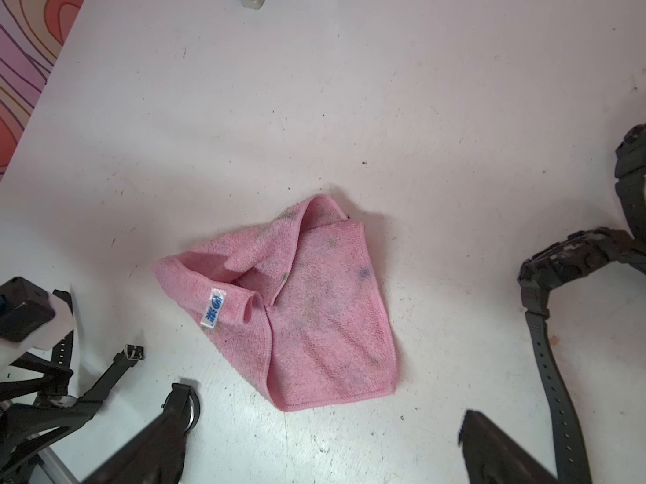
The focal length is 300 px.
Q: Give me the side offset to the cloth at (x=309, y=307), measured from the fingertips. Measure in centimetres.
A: My estimate is 1.5 centimetres to the left.
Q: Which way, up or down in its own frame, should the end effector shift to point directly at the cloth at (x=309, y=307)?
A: Go down.
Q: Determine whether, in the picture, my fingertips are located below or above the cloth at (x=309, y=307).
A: The fingertips appear below the cloth at (x=309, y=307) in the picture.
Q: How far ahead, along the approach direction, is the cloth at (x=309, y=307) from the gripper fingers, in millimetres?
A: Looks like 157 millimetres.
